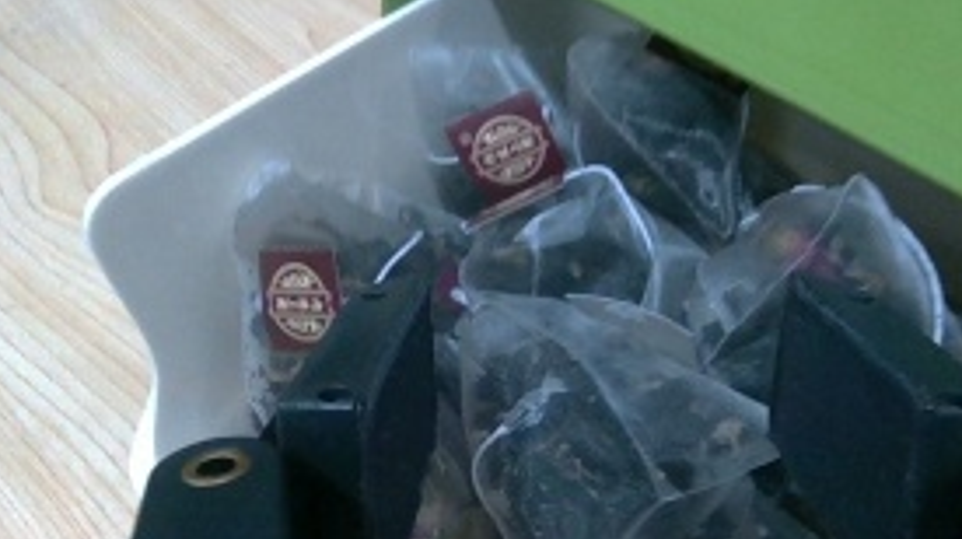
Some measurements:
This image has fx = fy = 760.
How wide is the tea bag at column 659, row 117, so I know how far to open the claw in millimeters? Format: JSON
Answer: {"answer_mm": 23}
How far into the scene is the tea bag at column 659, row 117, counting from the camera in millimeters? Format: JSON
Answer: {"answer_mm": 133}
